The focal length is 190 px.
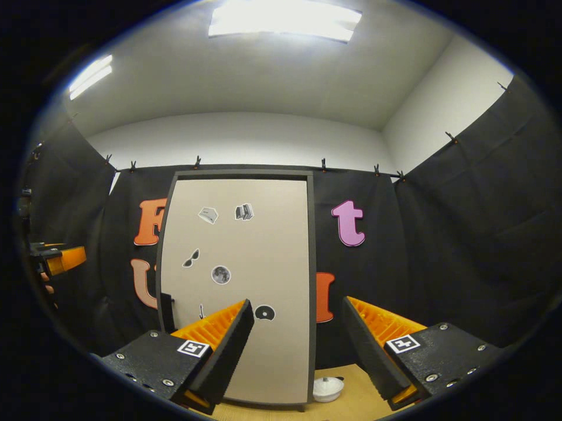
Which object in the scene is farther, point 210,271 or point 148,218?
point 148,218

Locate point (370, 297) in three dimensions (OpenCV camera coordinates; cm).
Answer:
(45.3, 50.6, 78.3)

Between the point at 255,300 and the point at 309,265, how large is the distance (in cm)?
15.1

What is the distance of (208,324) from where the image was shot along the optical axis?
0.307 ft

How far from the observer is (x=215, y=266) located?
0.399 m

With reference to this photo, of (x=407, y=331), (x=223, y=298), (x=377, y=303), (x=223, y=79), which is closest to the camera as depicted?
(x=407, y=331)

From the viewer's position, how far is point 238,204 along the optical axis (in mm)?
456

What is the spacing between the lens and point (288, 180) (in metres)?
0.486

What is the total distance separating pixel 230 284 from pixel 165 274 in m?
0.170

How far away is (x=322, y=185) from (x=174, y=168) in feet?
3.068

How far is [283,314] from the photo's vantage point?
1.165 feet

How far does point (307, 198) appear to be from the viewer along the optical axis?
0.464 meters

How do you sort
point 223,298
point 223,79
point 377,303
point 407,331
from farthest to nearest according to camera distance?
1. point 223,79
2. point 377,303
3. point 223,298
4. point 407,331

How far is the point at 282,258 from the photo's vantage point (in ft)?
1.335

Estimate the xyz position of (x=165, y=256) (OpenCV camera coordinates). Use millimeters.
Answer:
(-291, 128, 390)

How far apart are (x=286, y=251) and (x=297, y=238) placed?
4.1cm

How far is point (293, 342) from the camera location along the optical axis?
32.5 cm

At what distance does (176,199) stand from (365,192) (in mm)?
1006

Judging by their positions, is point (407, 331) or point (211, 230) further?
point (211, 230)

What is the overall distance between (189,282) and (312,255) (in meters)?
0.303

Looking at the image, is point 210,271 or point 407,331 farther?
point 210,271

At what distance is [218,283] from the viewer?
0.384 m

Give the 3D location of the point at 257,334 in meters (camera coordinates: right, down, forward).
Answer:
(-0.060, 0.318, 0.337)
